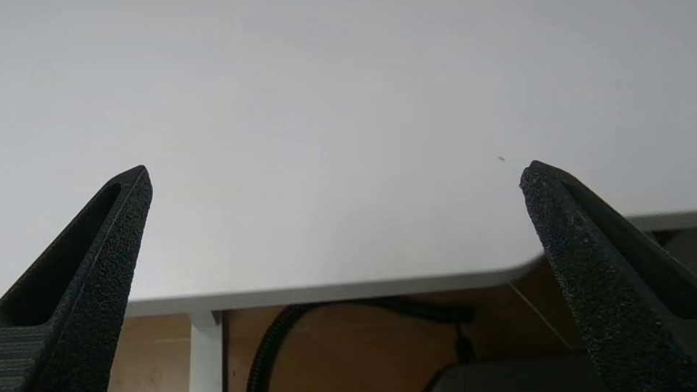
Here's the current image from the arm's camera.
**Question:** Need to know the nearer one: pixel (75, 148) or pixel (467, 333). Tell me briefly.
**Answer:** Between pixel (75, 148) and pixel (467, 333), the one more in the foreground is pixel (75, 148).

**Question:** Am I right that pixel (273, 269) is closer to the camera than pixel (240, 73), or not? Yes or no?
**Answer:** yes

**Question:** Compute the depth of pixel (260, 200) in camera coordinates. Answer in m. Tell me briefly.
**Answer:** The distance between the lens and pixel (260, 200) is 0.26 m.

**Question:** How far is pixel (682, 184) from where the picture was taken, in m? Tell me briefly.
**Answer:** The camera sees pixel (682, 184) at a depth of 0.29 m.

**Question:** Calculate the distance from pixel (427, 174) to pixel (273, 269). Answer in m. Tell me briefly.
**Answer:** The segment joining pixel (427, 174) and pixel (273, 269) has a length of 0.11 m.

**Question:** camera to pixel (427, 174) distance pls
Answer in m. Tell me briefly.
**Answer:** From the viewpoint of this photo, pixel (427, 174) is 0.28 m away.

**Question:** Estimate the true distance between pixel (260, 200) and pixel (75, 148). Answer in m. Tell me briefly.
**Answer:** The segment joining pixel (260, 200) and pixel (75, 148) has a length of 0.12 m.

